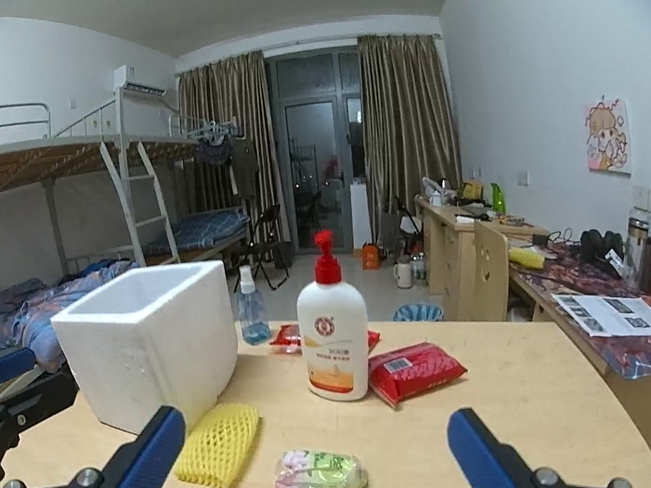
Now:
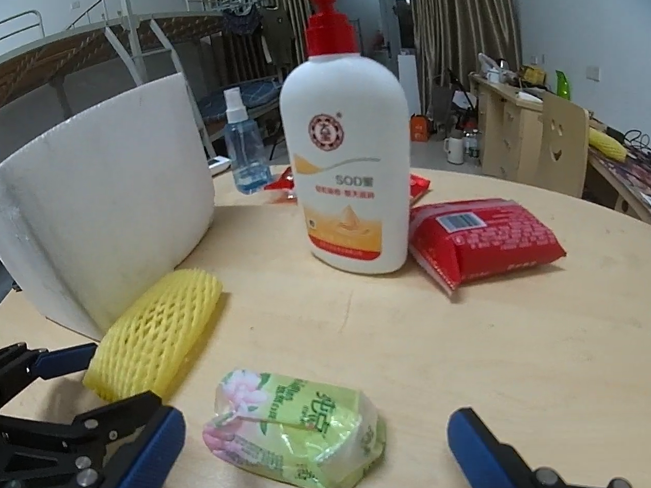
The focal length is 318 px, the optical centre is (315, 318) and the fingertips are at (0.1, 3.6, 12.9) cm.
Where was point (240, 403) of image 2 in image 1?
[296, 464]
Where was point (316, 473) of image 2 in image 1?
out of view
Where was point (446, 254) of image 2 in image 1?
[390, 385]
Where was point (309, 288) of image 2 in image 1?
[312, 410]
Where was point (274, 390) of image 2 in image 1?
[313, 455]
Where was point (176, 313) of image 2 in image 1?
[238, 427]
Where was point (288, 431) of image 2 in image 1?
[323, 472]
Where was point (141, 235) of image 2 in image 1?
[203, 376]
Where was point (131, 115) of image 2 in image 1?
[200, 294]
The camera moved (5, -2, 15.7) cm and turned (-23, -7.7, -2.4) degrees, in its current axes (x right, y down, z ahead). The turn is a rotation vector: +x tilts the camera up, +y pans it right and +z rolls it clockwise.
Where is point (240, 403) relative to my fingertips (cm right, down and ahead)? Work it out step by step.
In image 1: (296, 464)
Lens distortion: small
With the camera's turn undone = (296, 464) rotated by (23, 7.7, 2.4) degrees = (336, 327)
Parallax in x = 336 - 240 = 96 px
Pixels from centre = 336 - 315 = 21 px
Depth = (focal length × move right - pixels from centre × move ahead) / parallax = (318 × 5 - 21 × 15.7) / 96 = (1590 - 329.7) / 96 = 1260.3 / 96 = 13.1 cm
Right of the camera ≈ -3.3 cm
Down from the camera ≈ 3.6 cm
Offset = (right, down, depth) - fingertips = (-3.3, 3.6, 13.1) - (0.1, 3.6, 12.9) = (-3.4, 0.0, 0.2) cm
Would closing now pinch that exact spot? maybe
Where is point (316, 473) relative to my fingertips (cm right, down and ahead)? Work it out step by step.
In image 1: out of view, so can't triangulate
Depth by eye ≈ 11.2 cm
Right of the camera ≈ 0.0 cm
Down from the camera ≈ 6.0 cm
Offset = (right, down, depth) - fingertips = (0.0, 6.0, 11.2) - (0.1, 3.6, 12.9) = (-0.1, 2.4, -1.7) cm
Would closing now pinch that exact spot? maybe
